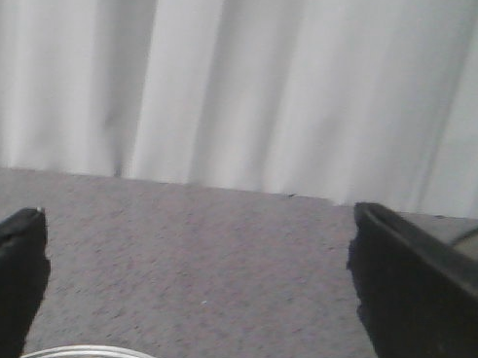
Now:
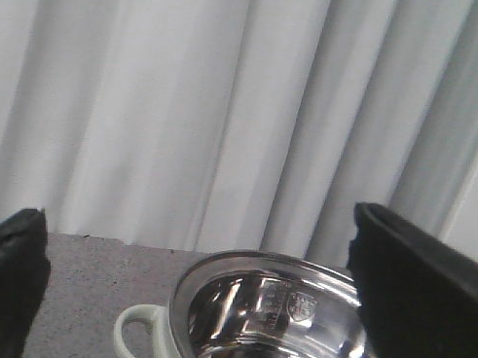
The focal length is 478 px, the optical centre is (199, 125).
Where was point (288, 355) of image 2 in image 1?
out of view
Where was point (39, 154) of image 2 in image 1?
[238, 110]
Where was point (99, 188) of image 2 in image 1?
[303, 144]
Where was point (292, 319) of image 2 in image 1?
out of view
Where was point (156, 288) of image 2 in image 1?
hidden
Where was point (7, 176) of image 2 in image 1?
[209, 135]
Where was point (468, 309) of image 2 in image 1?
on the gripper
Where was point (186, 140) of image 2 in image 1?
[407, 84]
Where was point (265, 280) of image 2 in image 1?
out of view
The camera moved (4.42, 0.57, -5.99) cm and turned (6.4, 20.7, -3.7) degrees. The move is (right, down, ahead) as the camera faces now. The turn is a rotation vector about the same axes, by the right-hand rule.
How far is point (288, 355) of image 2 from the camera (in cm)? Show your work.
In image 1: out of view, so can't triangulate
Estimated depth ~ 44.7 cm
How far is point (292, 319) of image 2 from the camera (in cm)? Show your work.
In image 1: out of view, so can't triangulate
Estimated depth ~ 45.6 cm
